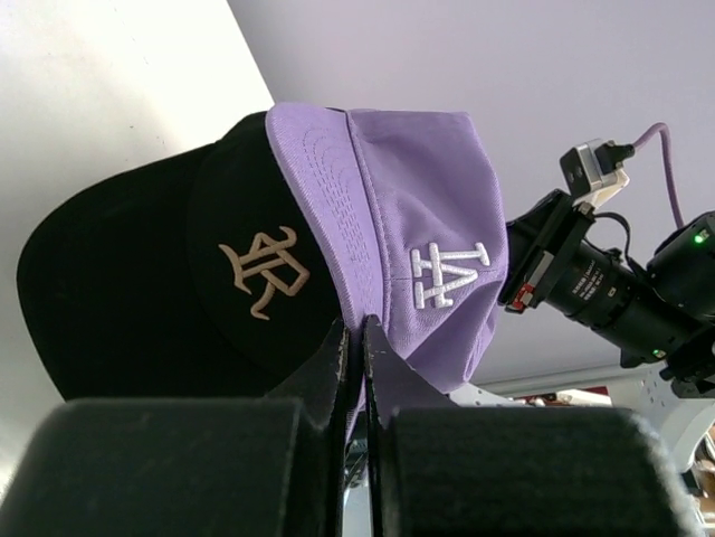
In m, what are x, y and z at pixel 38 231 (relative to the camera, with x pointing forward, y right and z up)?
(0.230, -0.173, 0.021)

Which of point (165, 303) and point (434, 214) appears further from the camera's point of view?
point (165, 303)

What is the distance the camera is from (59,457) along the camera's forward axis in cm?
3.1

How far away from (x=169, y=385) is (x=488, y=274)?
7.05 inches

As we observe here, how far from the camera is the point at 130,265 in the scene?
9.45 inches

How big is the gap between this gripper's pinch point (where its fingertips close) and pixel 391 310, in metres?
0.021

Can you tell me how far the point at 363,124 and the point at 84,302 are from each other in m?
0.177

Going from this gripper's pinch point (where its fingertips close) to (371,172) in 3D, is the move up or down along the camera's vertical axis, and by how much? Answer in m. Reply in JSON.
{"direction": "up", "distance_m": 0.058}

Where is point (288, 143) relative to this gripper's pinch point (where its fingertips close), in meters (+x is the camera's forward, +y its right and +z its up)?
(-0.006, -0.021, 0.059)

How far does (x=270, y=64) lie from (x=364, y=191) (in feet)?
1.945

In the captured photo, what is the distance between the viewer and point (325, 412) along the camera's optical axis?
0.231 ft

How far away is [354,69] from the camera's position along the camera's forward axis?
648mm

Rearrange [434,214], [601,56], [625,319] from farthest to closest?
1. [601,56]
2. [625,319]
3. [434,214]

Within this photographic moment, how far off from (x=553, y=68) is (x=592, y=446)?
0.677 meters

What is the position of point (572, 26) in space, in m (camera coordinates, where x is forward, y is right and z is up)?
(0.560, 0.287, 0.322)

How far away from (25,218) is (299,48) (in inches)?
19.77

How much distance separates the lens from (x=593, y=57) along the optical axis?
569 millimetres

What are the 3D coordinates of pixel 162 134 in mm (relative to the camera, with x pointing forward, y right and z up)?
(397, -181, 125)

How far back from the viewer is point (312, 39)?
642 millimetres

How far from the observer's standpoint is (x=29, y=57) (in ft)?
0.984

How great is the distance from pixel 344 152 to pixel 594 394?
2.648 feet

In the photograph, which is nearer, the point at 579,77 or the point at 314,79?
the point at 579,77

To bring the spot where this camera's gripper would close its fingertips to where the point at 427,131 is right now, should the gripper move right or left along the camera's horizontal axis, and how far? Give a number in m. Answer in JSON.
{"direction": "right", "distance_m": 0.034}

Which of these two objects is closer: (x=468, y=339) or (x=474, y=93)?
(x=468, y=339)

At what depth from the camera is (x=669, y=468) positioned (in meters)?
0.030

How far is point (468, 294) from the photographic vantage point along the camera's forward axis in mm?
182

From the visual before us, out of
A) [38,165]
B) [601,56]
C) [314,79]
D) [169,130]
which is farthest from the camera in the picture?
[314,79]
